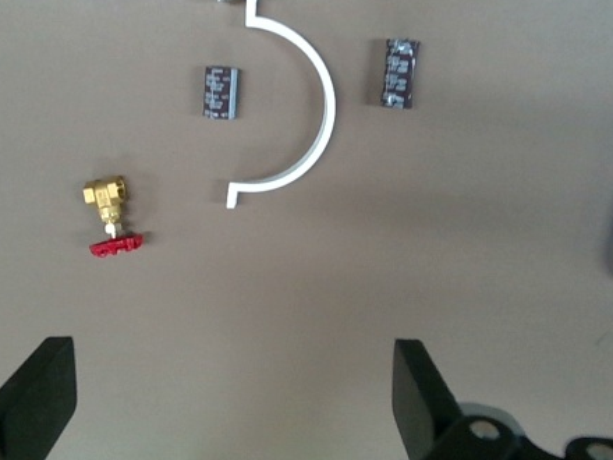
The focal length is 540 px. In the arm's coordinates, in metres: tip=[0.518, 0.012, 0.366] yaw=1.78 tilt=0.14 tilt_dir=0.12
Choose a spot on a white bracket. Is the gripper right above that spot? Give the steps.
White bracket: at (252, 20)
Where the gripper would land: (261, 141)
Offset right in the picture ≈ -0.004 m
Offset up in the picture ≈ 0.114 m
Picture right, in the arm's axes = (cos(yaw), sin(yaw)) = (cos(1.78), sin(1.78)) = (-0.208, 0.978)
Picture up, in the arm's axes = (-sin(yaw), cos(yaw)) = (-0.978, -0.208)
Move = offset right × picture right + offset up × picture up = -0.004 × (-0.208, 0.978) + 0.114 × (-0.978, -0.208) = (-0.111, -0.028) m
Goal = tip + move = (0.518, 0.012) + (-0.111, -0.028) = (0.407, -0.016) m
Distance to move = √((-0.111)² + (-0.028)²) = 0.114 m
Lined up (within 0.02 m)? 0.114 ≥ 0.02, so no
